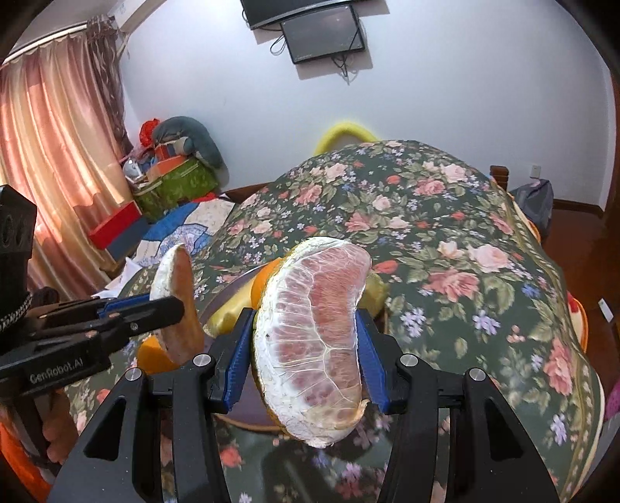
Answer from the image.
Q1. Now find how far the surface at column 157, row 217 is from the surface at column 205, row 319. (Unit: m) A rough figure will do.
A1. 1.60

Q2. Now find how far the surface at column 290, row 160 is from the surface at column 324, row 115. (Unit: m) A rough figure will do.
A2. 0.38

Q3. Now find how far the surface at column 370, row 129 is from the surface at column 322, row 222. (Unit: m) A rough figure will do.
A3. 1.04

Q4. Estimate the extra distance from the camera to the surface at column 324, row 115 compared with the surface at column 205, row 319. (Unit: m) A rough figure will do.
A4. 0.95

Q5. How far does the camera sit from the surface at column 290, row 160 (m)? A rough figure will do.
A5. 1.46

